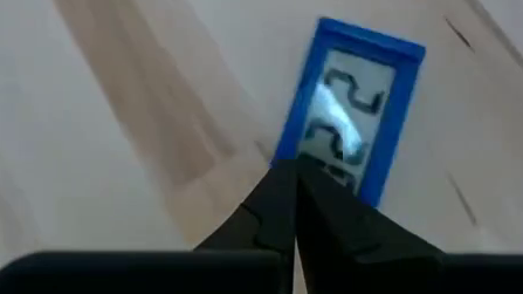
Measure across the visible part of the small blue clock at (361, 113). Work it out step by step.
Actual size ≈ 3.2 cm
Edge pixels: (296, 92), (402, 127)
Size in the image = √((402 − 296)² + (127 − 92)²) = 112 px
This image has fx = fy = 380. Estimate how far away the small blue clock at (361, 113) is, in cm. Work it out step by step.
Distance from the camera = focal length × actual size ÷ size in the image = 380 × 3.2 ÷ 112 = 10.9 cm
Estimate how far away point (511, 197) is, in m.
0.119
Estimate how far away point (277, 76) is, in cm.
13.2
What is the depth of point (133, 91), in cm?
13.5
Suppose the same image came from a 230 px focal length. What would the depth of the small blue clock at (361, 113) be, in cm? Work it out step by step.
Distance from the camera = focal length × actual size ÷ size in the image = 230 × 3.2 ÷ 112 = 6.6 cm
